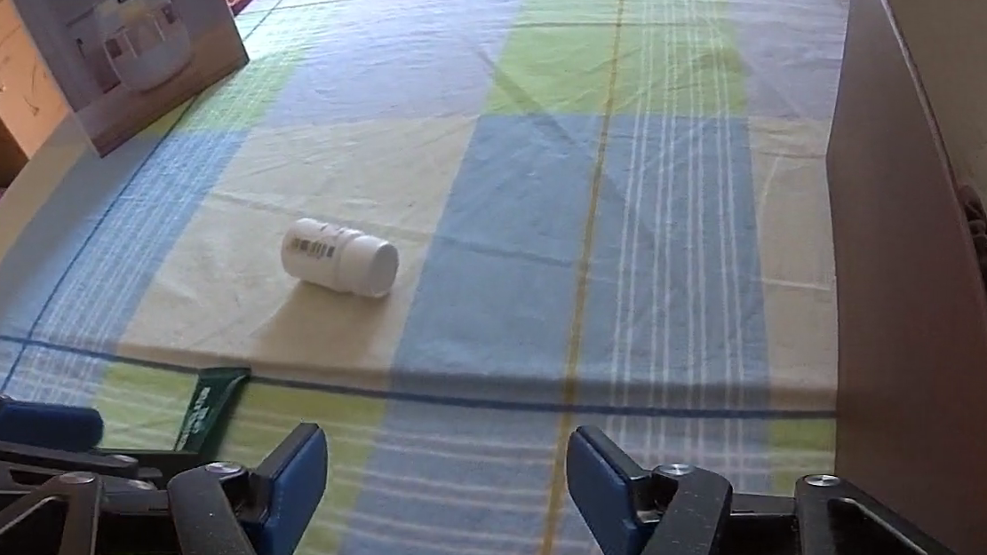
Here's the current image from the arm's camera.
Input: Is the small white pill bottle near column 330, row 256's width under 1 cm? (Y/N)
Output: N
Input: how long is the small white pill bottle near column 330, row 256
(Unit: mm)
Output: Approximately 52 mm.
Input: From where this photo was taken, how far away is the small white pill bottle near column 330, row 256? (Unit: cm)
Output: I'd estimate 27.2 cm.
